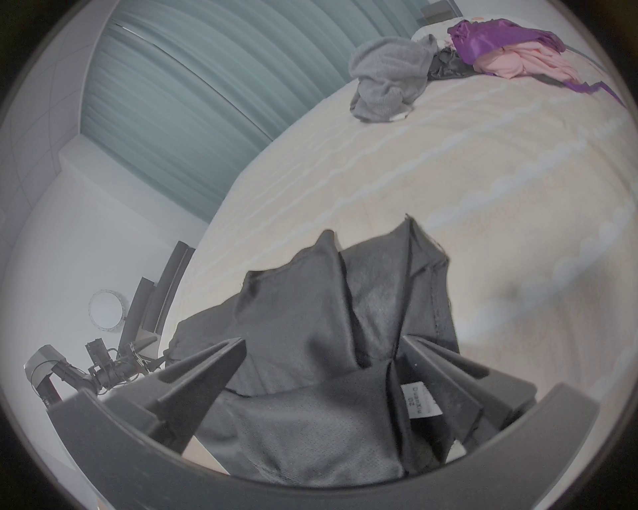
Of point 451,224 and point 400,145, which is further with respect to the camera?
point 400,145

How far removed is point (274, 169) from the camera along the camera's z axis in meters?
0.499

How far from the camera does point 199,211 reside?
7.276 ft

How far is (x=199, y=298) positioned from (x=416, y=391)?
506 mm

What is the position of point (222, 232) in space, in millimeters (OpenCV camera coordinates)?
(-336, -81, 552)

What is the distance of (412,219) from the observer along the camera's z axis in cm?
12.4

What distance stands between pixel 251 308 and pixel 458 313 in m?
0.201

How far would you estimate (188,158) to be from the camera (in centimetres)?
150.3

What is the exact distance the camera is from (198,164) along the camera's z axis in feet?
5.208

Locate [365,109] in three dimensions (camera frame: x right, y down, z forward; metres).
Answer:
(0.079, -0.246, 0.232)

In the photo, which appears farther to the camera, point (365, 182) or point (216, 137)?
point (216, 137)

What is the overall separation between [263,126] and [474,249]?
1.706m

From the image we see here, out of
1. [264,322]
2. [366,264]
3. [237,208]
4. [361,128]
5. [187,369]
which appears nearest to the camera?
[187,369]

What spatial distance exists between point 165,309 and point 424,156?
2460mm

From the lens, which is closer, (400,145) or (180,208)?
(400,145)

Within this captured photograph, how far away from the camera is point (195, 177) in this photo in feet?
5.700

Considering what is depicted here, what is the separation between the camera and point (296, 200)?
0.276 m

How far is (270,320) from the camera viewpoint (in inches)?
6.33

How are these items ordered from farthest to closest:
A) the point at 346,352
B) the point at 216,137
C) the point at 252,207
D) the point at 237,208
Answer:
the point at 216,137, the point at 237,208, the point at 252,207, the point at 346,352

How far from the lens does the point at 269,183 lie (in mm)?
443

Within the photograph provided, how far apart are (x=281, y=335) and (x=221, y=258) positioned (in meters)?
0.356

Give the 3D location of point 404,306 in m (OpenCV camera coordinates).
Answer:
(0.052, 0.031, 0.097)

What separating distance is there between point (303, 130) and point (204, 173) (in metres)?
1.771
